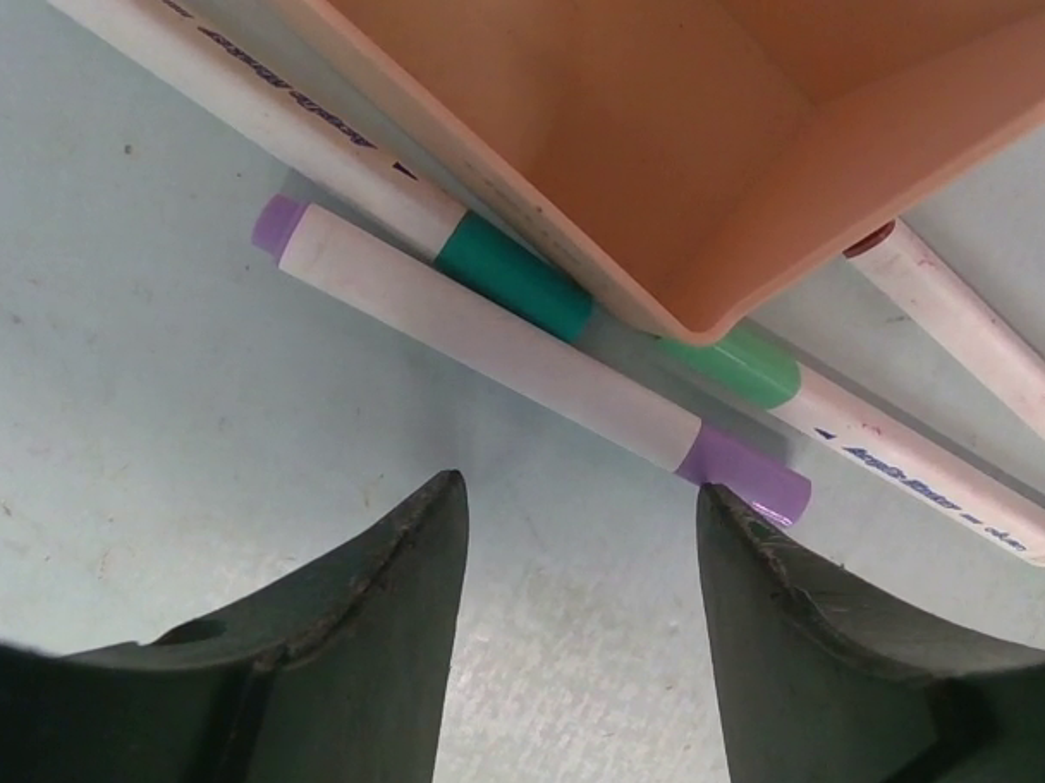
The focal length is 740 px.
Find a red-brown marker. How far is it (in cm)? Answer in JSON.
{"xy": [892, 256], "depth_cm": 15.3}
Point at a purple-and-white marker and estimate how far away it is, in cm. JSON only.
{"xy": [325, 249], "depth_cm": 13.0}
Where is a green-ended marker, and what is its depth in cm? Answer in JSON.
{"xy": [831, 407], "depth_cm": 15.7}
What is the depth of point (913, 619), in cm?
8.2
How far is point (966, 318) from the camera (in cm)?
16.0
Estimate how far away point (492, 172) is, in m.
0.108
